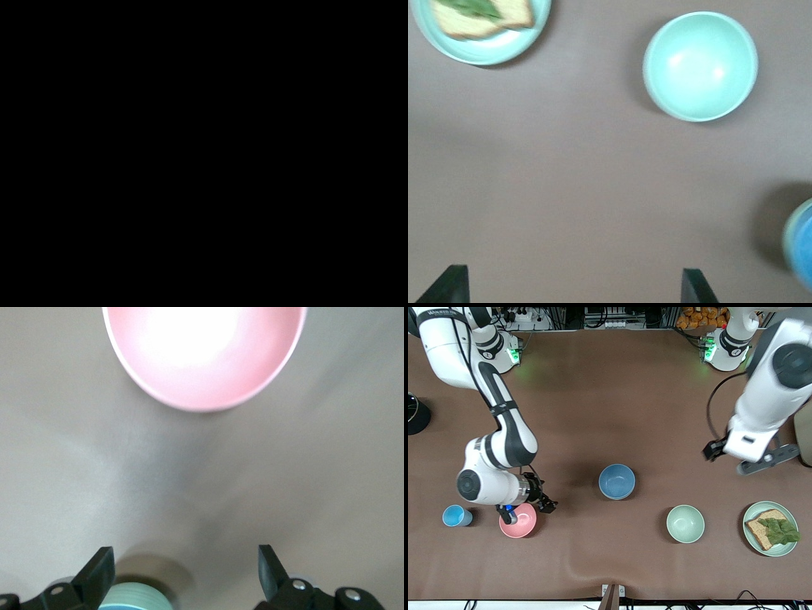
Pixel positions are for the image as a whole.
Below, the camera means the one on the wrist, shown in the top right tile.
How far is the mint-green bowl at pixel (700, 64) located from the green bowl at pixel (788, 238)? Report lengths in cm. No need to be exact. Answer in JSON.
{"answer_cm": 26}
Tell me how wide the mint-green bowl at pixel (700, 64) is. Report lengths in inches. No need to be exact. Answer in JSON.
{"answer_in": 6}
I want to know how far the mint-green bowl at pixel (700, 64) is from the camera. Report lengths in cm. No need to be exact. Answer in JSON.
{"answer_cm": 50}
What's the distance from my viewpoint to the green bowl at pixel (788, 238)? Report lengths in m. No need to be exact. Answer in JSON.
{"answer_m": 0.47}
